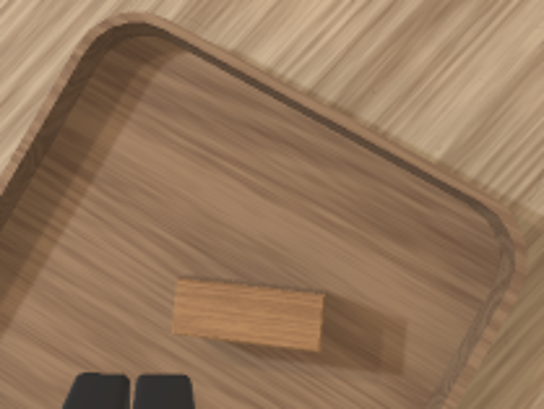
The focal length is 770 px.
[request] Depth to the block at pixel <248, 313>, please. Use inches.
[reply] ~13.3 inches
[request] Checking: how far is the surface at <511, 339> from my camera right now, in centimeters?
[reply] ~37.2 centimeters
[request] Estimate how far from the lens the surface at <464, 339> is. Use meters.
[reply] ~0.366 meters
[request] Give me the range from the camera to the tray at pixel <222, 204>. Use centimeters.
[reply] ~37.5 centimeters
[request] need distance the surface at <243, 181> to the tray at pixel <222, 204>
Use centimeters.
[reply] ~1.5 centimeters
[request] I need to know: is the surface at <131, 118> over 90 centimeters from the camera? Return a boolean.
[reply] false
